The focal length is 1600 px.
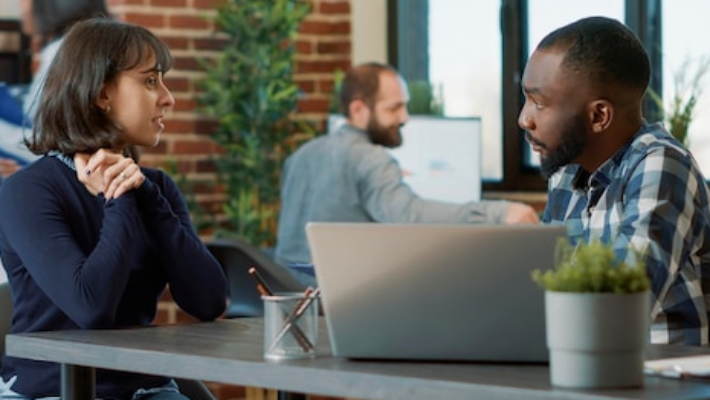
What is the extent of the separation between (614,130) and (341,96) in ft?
9.50

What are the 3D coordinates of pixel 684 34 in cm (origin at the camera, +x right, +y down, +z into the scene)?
(114, -57, 553)

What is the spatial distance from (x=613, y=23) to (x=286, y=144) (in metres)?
3.27

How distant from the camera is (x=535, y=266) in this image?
2.07 meters

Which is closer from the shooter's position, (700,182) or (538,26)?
(700,182)

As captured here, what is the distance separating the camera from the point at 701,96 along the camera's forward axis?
5.36 m

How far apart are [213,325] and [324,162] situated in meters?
2.60

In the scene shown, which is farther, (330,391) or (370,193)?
(370,193)

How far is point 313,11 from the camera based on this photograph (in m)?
6.23

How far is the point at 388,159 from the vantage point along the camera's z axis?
5.33 metres

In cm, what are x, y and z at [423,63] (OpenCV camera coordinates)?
(27, -54, 636)

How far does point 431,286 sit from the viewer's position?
2.11 m

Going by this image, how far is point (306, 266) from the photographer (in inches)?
126

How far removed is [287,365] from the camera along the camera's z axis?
2.18 meters

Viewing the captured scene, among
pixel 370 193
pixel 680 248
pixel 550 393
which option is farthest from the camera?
pixel 370 193

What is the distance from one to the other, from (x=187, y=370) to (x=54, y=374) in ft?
2.07

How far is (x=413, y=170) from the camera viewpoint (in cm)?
567

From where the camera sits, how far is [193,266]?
3.00 metres

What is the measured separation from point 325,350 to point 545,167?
23.2 inches

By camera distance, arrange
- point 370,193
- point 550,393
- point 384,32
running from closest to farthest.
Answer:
point 550,393 → point 370,193 → point 384,32

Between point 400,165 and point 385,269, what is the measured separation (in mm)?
3545

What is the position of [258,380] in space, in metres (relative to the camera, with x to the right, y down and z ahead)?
(-0.13, 0.25, 2.21)

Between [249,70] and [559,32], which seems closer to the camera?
[559,32]
